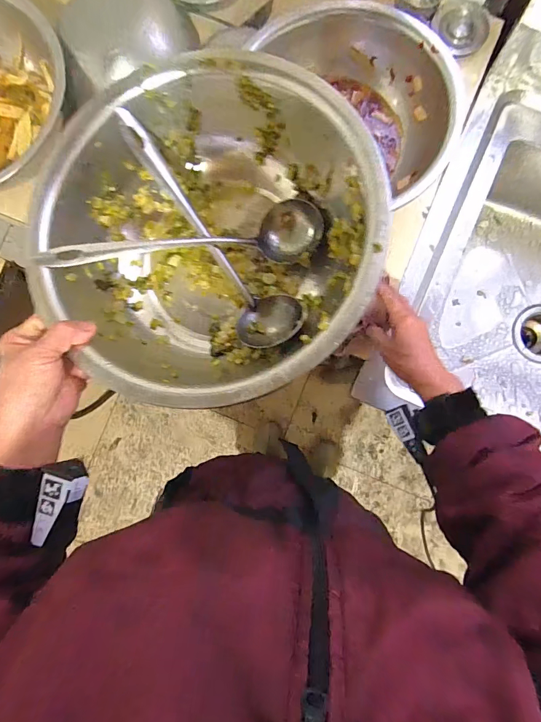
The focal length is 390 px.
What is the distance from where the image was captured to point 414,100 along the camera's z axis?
0.54m

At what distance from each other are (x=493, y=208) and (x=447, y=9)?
1.174ft

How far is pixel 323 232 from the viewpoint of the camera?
1.338 feet

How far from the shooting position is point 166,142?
42.3cm

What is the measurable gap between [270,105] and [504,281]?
63.1 cm

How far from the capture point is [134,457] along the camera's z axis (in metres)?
1.42

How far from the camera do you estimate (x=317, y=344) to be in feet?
1.05

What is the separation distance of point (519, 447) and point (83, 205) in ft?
1.62

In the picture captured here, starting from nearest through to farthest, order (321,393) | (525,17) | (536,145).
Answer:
(525,17) → (536,145) → (321,393)

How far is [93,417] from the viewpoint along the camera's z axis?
4.542ft

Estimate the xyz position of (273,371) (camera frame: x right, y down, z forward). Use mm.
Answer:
(2, 8, 319)

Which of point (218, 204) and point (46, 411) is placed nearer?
point (46, 411)

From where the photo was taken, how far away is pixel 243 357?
15.86 inches

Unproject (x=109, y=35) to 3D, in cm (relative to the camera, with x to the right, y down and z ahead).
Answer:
(-22.5, -45.6, 54.7)

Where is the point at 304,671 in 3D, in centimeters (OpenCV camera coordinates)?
(1.5, 13.9, 17.5)

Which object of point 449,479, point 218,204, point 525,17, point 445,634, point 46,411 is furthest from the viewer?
point 525,17

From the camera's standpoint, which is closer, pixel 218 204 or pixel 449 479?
pixel 449 479

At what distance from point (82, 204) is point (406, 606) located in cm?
44.2

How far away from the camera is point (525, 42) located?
1.883ft

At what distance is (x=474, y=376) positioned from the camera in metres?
0.77

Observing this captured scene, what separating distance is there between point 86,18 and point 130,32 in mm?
59

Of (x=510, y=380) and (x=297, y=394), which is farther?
(x=297, y=394)

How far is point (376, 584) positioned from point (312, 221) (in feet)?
1.09
